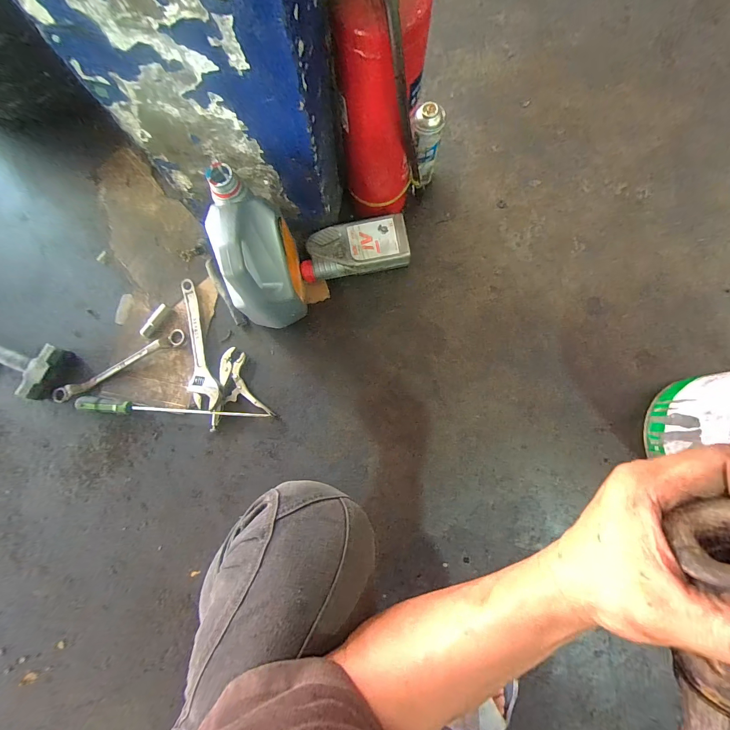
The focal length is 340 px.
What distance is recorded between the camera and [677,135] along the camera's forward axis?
81.4 cm

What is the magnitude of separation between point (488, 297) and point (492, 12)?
76.3 cm

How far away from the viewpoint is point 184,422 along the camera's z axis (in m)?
0.735

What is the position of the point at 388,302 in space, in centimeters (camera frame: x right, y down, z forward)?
(5.1, -13.7, 75.1)

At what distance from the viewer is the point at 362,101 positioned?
1.659 ft

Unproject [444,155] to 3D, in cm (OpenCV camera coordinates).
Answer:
(18.6, -49.1, 80.8)

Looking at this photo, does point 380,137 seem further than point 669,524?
Yes

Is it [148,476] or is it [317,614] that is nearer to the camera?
[317,614]

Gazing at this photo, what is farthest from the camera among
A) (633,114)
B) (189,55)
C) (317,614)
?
(633,114)

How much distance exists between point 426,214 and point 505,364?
0.378 m

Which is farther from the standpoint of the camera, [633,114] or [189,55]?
[633,114]

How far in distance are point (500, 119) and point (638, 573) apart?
0.975 m

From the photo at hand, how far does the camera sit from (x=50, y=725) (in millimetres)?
710

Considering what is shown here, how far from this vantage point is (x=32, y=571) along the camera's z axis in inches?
29.22

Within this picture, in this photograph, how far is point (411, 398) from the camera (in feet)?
2.384

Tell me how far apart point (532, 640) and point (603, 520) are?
100 mm

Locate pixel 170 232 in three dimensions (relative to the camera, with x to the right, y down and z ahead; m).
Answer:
(-0.433, -0.294, 0.768)

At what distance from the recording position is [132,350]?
73.1 centimetres

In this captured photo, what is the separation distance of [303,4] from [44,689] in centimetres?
124.3

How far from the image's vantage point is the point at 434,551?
68.5cm

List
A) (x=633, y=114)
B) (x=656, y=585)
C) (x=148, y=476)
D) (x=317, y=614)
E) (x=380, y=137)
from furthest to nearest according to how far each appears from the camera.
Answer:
(x=633, y=114), (x=148, y=476), (x=380, y=137), (x=317, y=614), (x=656, y=585)

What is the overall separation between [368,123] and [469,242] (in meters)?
0.343

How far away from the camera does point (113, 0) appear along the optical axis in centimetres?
35.1
